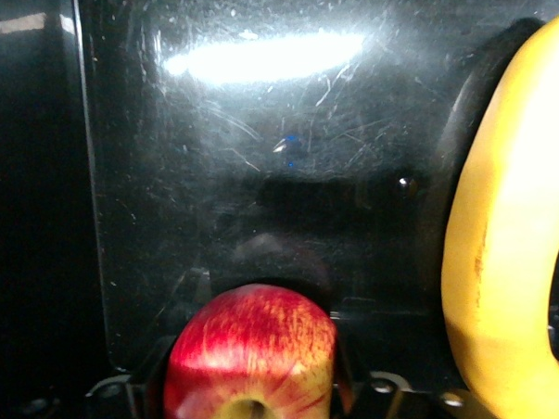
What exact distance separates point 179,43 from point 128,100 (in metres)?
0.035

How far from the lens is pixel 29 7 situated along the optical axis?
0.447 ft

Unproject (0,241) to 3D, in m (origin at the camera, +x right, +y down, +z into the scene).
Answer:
(-0.099, 0.011, 0.127)

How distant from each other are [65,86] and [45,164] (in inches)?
1.42

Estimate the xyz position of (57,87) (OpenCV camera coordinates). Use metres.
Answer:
(-0.093, -0.051, 0.151)

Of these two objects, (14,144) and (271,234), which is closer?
(14,144)

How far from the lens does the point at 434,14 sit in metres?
0.149

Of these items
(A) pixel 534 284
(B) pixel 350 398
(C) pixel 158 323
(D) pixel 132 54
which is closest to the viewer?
(B) pixel 350 398

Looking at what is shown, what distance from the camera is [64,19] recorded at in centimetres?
15.3

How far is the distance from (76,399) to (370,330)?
0.147 metres

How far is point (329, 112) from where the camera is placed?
0.160 meters

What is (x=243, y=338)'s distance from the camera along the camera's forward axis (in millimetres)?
129

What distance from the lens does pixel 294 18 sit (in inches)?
5.99

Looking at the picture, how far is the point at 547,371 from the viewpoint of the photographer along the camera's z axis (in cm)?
14.9

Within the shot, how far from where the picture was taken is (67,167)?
158mm

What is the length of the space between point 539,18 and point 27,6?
202 mm

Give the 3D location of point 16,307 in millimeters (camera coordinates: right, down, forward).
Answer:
(-99, 37, 134)

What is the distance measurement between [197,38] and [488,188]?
13.5 centimetres

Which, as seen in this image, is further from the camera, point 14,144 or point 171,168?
point 171,168

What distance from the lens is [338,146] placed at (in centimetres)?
16.4

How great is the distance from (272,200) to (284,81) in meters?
0.054

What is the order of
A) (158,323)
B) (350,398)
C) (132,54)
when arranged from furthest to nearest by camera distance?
(158,323)
(132,54)
(350,398)

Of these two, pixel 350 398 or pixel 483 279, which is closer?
pixel 350 398
